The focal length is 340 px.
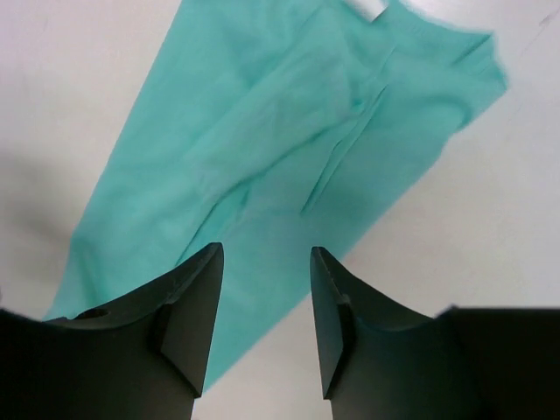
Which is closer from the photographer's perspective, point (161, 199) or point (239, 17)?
point (239, 17)

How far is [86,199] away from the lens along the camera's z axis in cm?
34.6

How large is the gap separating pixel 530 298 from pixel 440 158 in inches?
6.26

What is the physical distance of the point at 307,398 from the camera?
1.321 ft

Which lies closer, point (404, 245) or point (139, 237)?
point (404, 245)

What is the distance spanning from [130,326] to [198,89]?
25.7cm

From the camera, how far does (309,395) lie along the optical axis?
1.314 ft

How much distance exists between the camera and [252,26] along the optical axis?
0.839 ft

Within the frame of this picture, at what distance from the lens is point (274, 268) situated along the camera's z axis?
0.338 metres

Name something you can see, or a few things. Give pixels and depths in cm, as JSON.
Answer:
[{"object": "teal cloth", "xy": [289, 149], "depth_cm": 28.7}]

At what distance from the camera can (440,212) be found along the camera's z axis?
0.288 m

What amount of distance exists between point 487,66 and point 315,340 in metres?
0.292

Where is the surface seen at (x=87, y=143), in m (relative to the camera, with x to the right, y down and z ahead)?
(-0.181, -0.068, 0.319)

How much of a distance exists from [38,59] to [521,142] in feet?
1.321

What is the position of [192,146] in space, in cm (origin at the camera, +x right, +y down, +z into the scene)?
(-7.8, -6.1, 30.2)

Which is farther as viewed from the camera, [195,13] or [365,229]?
[365,229]

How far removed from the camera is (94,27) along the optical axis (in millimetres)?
276

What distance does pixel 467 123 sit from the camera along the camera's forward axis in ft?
0.845
